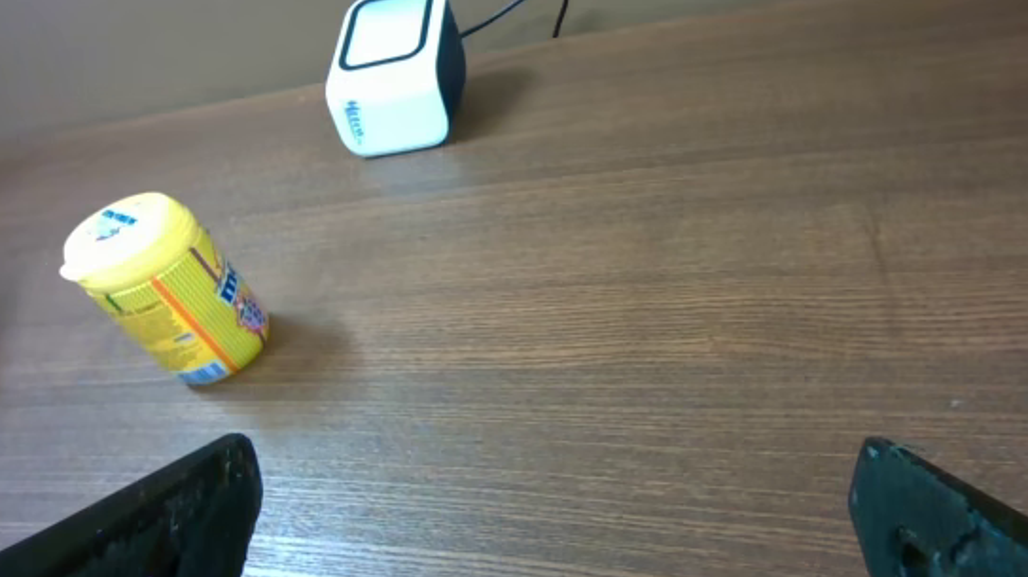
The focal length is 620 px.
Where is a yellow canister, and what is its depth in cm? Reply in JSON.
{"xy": [148, 263], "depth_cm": 27.4}
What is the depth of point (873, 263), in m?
0.280
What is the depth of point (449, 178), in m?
0.427
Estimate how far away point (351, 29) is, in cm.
48.1
